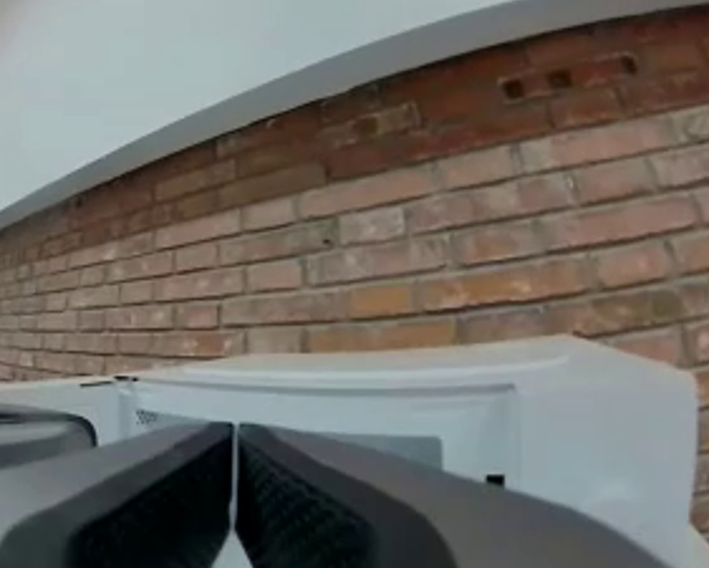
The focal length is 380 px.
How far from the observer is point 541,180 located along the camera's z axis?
57.9cm

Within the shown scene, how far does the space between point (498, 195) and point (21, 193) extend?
3.956 ft

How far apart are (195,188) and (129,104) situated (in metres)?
0.246

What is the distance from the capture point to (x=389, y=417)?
266 mm

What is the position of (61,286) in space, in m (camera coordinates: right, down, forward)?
(-0.856, 0.030, 0.917)

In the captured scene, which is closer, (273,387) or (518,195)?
(273,387)

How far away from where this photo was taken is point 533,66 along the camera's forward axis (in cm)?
58.8

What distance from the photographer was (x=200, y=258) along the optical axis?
2.480 ft

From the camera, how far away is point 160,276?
2.584 feet

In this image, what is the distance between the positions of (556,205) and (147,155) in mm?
797

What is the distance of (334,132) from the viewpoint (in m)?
0.685

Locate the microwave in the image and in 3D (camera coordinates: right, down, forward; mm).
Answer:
[480,412], at (80, 79, 245)

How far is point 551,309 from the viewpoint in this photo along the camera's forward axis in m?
0.563

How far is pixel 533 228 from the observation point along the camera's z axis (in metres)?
0.579

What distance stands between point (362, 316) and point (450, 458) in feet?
1.316

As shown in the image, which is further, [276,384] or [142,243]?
[142,243]

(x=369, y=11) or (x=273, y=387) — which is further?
(x=369, y=11)

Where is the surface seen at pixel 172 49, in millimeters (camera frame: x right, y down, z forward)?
(-360, -502, 651)
